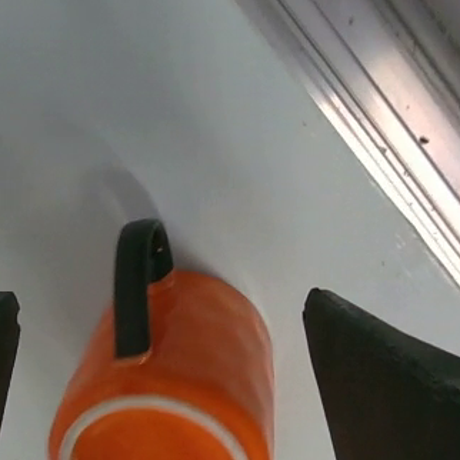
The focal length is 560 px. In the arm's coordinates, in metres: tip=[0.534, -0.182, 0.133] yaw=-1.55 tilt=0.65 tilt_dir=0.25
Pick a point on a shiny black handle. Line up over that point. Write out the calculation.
Shiny black handle: at (145, 262)
Where the gripper would land: (205, 213)
Error right in the picture ≈ -0.017 m
Error up in the picture ≈ -0.008 m
Picture right, in the arm's axes = (cos(yaw), sin(yaw)) = (cos(-1.55), sin(-1.55)) = (0.021, -1.000)
Picture up, in the arm's axes = (-sin(yaw), cos(yaw)) = (1.000, 0.021)
Move = error right × picture right + error up × picture up = -0.017 × (0.021, -1.000) + (-0.008) × (1.000, 0.021) = (-0.008, 0.017) m
New position = tip + move = (0.534, -0.182) + (-0.008, 0.017) = (0.526, -0.165) m
Distance to move = √((-0.008)² + 0.017²) = 0.019 m
Lined up before the move (within 0.02 m)? 0.019 < 0.02, so yes
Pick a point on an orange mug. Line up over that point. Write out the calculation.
Orange mug: at (160, 447)
Where the gripper would land: (205, 213)
Error right in the picture ≈ -0.005 m
Error up in the picture ≈ -0.065 m
Picture right, in the arm's axes = (cos(yaw), sin(yaw)) = (cos(-1.55), sin(-1.55)) = (0.021, -1.000)
Picture up, in the arm's axes = (-sin(yaw), cos(yaw)) = (1.000, 0.021)
Move = error right × picture right + error up × picture up = -0.005 × (0.021, -1.000) + (-0.065) × (1.000, 0.021) = (-0.065, 0.004) m
New position = tip + move = (0.534, -0.182) + (-0.065, 0.004) = (0.469, -0.178) m
Distance to move = √((-0.065)² + 0.004²) = 0.065 m
Lined up before the move (within 0.02 m)? 0.065 ≥ 0.02, so no
